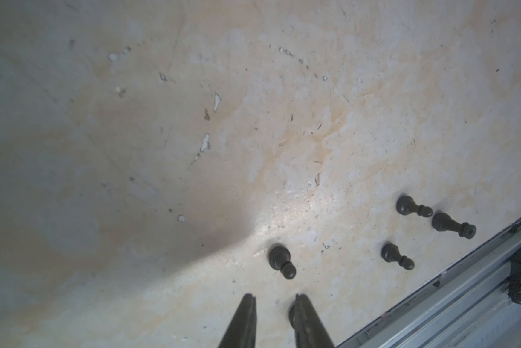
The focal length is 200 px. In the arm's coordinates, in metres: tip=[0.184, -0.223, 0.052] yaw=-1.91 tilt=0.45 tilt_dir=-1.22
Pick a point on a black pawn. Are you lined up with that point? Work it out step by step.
Black pawn: at (391, 254)
Going straight down, the gripper lands at: (246, 255)
Error right in the picture ≈ 0.122 m
Error up in the picture ≈ -0.019 m
Picture right, in the arm's axes = (cos(yaw), sin(yaw)) = (cos(-1.91), sin(-1.91)) = (-0.333, -0.943)
Picture up, in the arm's axes = (-sin(yaw), cos(yaw)) = (0.943, -0.333)
Move = error right × picture right + error up × picture up = 0.122 × (-0.333, -0.943) + (-0.019) × (0.943, -0.333) = (-0.059, -0.109) m
Target = tip + move = (0.184, -0.223) + (-0.059, -0.109) = (0.125, -0.332) m
Distance to move = √((-0.059)² + (-0.109)²) = 0.124 m
Lined up (within 0.02 m)? 0.124 ≥ 0.02, so no
